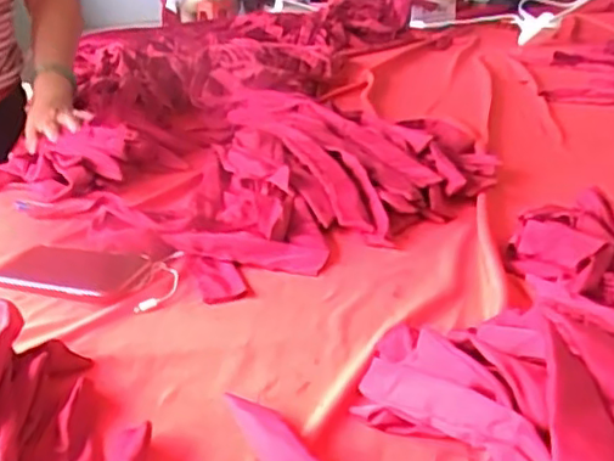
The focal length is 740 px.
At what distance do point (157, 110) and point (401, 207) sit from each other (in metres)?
0.64

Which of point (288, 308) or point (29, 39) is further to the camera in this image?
point (29, 39)

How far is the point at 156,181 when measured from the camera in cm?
105.4

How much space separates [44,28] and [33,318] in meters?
0.83

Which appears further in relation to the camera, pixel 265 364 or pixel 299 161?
pixel 299 161

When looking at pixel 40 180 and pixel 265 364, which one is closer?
pixel 265 364

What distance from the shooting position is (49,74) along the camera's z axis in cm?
125.4

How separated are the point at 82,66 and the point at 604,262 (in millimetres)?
1411

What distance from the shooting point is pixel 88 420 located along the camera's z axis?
1.710 feet

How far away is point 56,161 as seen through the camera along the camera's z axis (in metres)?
1.00

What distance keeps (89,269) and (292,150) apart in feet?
1.13

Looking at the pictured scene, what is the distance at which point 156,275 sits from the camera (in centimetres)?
73.5

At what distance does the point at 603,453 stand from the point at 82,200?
0.73m

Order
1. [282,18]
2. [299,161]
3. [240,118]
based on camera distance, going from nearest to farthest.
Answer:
1. [299,161]
2. [240,118]
3. [282,18]

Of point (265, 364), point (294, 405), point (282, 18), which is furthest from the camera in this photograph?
point (282, 18)

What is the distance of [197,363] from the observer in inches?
23.26

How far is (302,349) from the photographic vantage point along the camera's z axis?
616 millimetres

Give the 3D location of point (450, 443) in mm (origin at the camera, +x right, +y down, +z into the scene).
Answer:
(93, 139, 502)

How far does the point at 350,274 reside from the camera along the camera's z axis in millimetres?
747

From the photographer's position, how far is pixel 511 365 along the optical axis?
0.48 m

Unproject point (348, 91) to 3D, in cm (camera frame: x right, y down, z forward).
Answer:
(8.7, -29.6, 156.1)

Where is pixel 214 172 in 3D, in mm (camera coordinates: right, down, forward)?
(-132, -83, 1039)

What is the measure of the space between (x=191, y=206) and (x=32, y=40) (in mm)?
666
